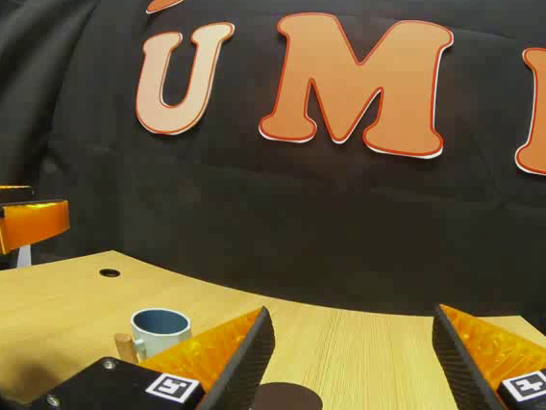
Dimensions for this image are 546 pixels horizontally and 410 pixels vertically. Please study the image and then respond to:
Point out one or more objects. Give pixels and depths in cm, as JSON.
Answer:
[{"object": "dark round coaster", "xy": [287, 402], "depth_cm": 33.1}]

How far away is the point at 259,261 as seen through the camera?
0.684 meters

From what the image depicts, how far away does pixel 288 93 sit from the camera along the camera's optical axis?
578 mm

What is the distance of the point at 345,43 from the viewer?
52.2 centimetres

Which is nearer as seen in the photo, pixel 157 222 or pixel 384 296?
pixel 384 296

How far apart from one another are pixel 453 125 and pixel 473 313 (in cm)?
44.4

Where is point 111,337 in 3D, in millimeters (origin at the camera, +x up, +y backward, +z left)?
(-236, -438, 284)

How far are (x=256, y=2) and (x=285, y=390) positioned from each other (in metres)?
0.822

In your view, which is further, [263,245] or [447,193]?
[263,245]

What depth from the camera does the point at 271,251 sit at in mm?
667

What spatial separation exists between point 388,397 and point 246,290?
1.436 ft

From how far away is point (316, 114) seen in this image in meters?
0.564

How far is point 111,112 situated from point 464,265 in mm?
970

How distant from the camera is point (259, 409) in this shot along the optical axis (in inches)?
12.37

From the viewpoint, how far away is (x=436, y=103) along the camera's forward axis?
0.480 m

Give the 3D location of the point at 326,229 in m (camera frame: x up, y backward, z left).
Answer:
(-0.054, -0.611, -0.099)

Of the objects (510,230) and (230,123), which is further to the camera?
(230,123)

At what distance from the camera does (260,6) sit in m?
0.596
